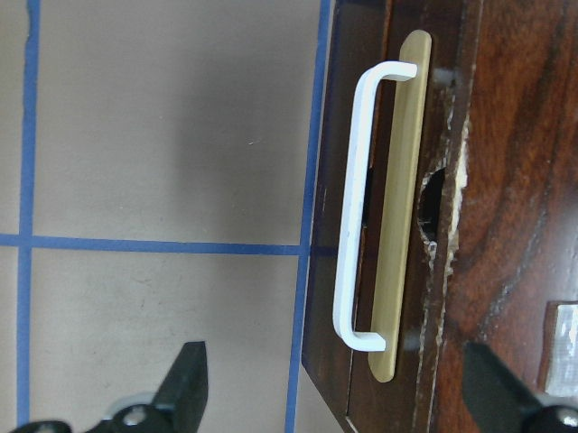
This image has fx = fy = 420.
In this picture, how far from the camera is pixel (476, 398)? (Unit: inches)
5.0in.
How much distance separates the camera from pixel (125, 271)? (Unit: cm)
37.4cm.
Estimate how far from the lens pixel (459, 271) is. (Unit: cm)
20.5cm.
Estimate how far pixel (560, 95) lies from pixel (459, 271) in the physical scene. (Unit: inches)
4.0in.
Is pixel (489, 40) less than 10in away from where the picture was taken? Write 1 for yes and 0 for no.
1
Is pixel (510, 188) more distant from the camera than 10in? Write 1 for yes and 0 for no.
0
